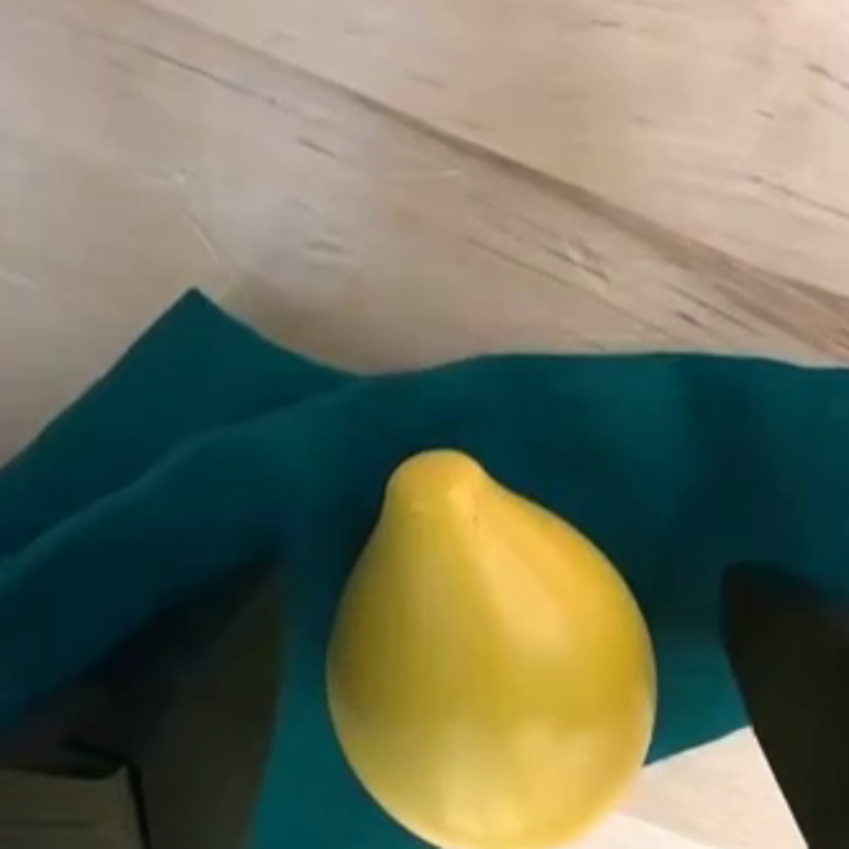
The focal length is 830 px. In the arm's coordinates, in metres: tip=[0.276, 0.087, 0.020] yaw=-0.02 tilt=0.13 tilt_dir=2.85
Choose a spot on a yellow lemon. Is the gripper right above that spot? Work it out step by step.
Yellow lemon: at (493, 655)
Where the gripper would land: (506, 597)
Gap right in the image ≈ -0.002 m
Gap up in the image ≈ -0.005 m
Image right, in the arm's axes = (cos(yaw), sin(yaw)) = (cos(-0.02), sin(-0.02)) = (1.000, -0.020)
Image up, in the arm's axes = (-sin(yaw), cos(yaw)) = (0.020, 1.000)
Move = gap right * image right + gap up * image up = -0.002 * (1.000, -0.020) + (-0.005) * (0.020, 1.000) = (-0.002, -0.005) m
New position = tip + move = (0.276, 0.087) + (-0.002, -0.005) = (0.274, 0.082) m
Length of the move = sqrt((-0.002)^2 + (-0.005)^2) = 0.005 m
Lined up (within 0.02 m)? 0.005 < 0.02, so yes
